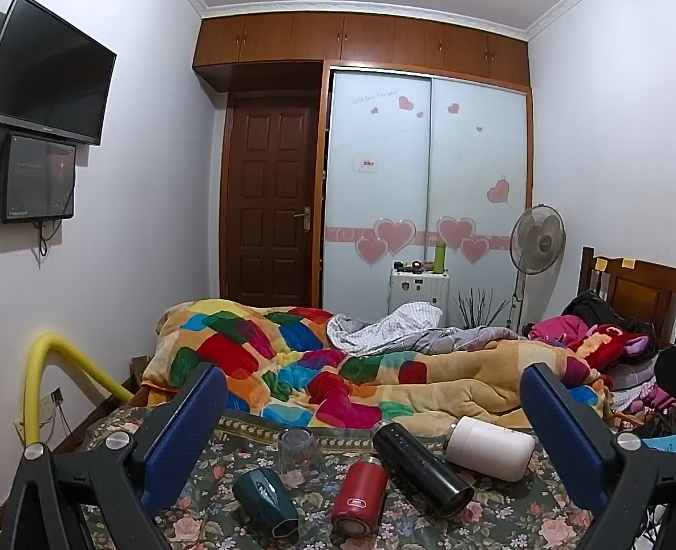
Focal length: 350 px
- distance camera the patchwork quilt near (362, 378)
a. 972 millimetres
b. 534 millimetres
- a
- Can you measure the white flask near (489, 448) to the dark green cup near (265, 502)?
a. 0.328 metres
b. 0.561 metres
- a
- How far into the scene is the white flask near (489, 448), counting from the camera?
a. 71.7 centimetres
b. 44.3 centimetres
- b
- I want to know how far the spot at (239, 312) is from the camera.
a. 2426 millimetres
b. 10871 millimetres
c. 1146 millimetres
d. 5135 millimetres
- c
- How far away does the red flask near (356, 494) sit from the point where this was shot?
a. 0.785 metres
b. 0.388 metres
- b
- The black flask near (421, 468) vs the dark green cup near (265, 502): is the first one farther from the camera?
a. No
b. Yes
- b
